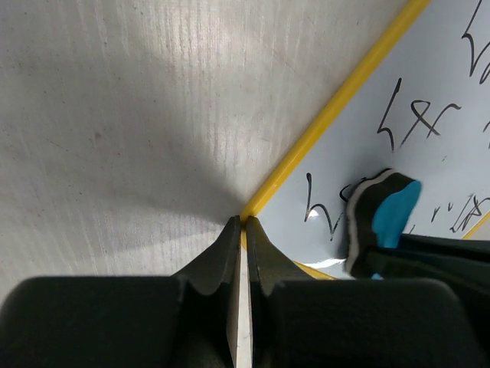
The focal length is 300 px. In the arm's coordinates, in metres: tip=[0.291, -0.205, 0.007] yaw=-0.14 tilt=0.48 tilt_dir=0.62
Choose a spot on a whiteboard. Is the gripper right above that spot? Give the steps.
Whiteboard: pixel (429, 87)
Going straight down, the gripper lands at: (241, 220)
Offset right in the picture ≈ 0.102 m
Offset up in the picture ≈ 0.057 m
Picture right, in the arm's axes = (cos(yaw), sin(yaw)) = (cos(-0.14), sin(-0.14)) = (0.990, -0.140)
Picture up, in the arm's axes = (-sin(yaw), cos(yaw)) = (0.140, 0.990)
Move = offset right × picture right + offset up × picture up = 0.102 × (0.990, -0.140) + 0.057 × (0.140, 0.990) = (0.109, 0.042) m
Target = tip + move = (0.291, -0.205) + (0.109, 0.042) = (0.400, -0.163) m
Length of the move = √(0.109² + 0.042²) = 0.117 m
Lined up (within 0.02 m)? 0.117 ≥ 0.02, so no
